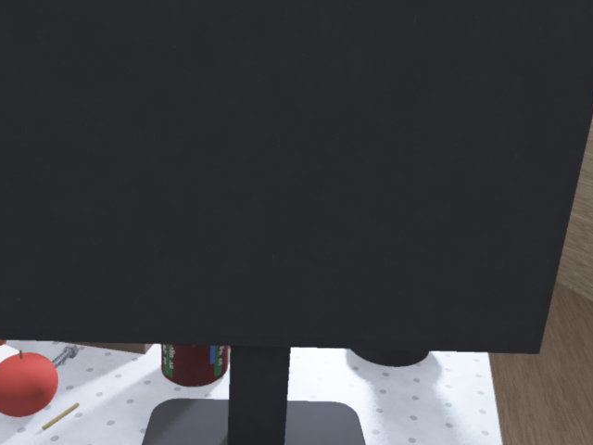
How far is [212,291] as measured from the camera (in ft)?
1.511

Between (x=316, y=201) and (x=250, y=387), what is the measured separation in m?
0.190

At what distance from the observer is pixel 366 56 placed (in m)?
0.409

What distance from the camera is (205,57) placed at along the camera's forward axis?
1.321 feet

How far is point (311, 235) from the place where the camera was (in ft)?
1.477

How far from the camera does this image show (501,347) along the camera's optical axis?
0.494m

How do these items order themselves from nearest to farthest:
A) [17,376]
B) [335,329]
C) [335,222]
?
[335,222] < [335,329] < [17,376]

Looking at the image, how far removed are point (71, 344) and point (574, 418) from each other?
189.3 centimetres

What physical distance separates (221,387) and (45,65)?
1.306 feet

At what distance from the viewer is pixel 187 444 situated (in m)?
0.524

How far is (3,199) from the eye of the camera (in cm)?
42.7

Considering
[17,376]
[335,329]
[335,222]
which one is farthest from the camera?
[17,376]

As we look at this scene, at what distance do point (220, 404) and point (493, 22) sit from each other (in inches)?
17.81

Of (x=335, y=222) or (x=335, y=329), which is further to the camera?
(x=335, y=329)

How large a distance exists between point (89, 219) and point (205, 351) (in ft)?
0.786

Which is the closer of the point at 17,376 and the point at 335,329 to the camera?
the point at 335,329

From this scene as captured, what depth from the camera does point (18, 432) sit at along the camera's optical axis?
539 mm

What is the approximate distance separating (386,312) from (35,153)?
0.315m

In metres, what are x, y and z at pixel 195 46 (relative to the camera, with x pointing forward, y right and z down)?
(0.400, -0.074, -0.129)

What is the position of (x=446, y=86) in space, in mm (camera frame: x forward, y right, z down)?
(420, 116, -105)

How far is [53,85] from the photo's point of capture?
0.403 m

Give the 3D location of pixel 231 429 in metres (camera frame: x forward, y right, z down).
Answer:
(0.516, -0.062, 0.197)
